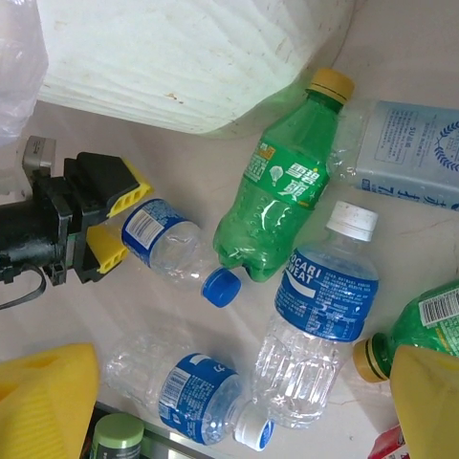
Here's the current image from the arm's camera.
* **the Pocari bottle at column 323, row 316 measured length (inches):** 6.2
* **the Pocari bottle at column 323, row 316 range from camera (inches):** 9.5
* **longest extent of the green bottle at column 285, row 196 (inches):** 6.1
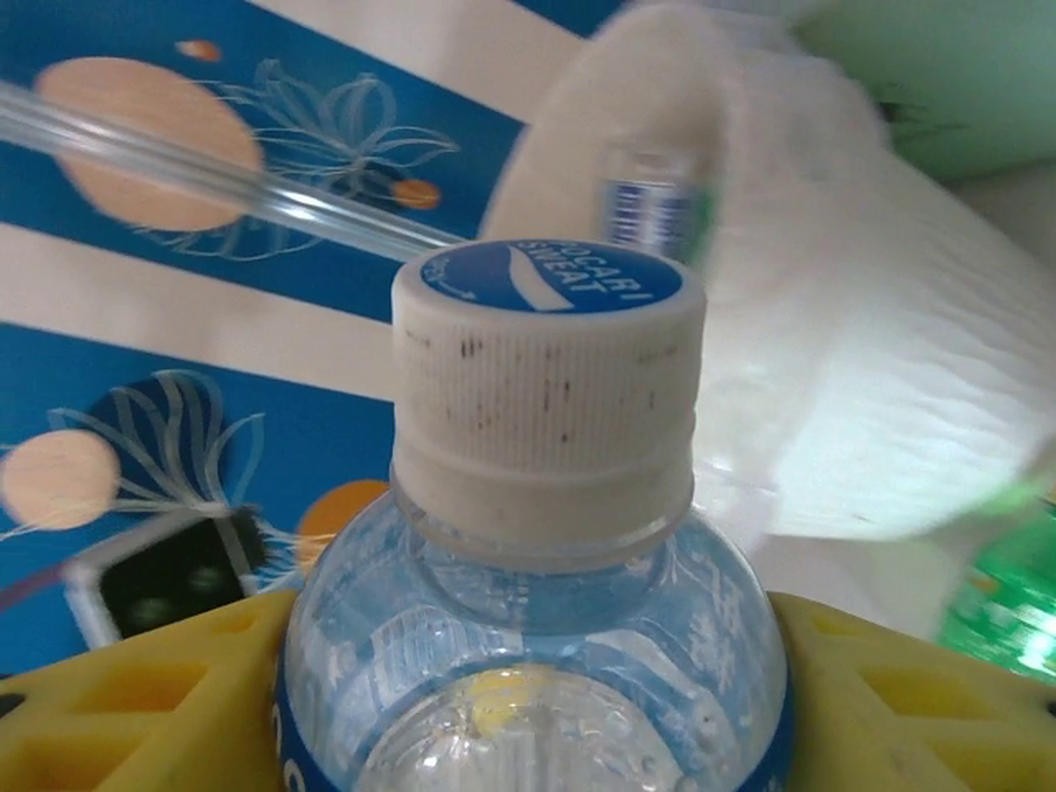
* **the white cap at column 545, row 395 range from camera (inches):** 2.5
